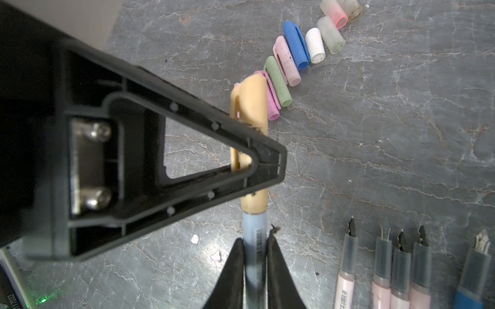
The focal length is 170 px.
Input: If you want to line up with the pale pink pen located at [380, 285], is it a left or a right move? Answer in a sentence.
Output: It's right for the pale pink pen located at [380, 285].
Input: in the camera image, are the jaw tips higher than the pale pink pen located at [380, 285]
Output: Yes.
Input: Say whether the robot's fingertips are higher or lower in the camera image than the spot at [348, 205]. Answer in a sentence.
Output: The robot's fingertips are lower in the camera image.
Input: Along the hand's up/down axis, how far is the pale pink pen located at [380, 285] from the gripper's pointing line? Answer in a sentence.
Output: It's 62 mm down.
